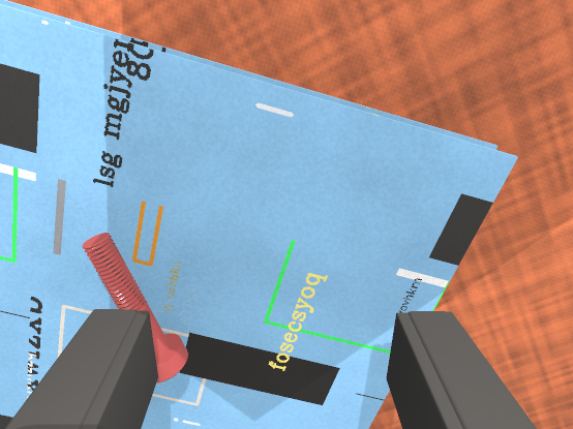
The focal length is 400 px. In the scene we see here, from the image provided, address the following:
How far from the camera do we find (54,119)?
3.04 inches

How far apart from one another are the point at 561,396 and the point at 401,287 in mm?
70

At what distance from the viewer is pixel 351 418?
0.368ft

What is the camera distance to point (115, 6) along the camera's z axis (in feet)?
0.25

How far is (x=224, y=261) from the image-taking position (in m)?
0.09

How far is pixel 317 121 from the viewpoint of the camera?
3.06 inches

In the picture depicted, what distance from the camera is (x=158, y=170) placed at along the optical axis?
3.22 inches

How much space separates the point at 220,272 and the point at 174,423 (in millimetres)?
53

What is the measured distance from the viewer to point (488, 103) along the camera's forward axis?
0.281 feet

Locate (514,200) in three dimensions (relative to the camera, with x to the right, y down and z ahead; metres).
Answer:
(0.053, -0.003, 0.095)

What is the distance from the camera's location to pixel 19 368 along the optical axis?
0.344ft

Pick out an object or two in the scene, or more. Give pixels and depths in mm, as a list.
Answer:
- book [198, 219]: 87 mm
- bolt [132, 298]: 86 mm

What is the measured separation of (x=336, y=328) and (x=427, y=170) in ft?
0.14

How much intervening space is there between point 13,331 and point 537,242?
131 millimetres

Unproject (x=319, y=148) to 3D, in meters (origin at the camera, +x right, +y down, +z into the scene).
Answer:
(0.006, -0.013, 0.080)
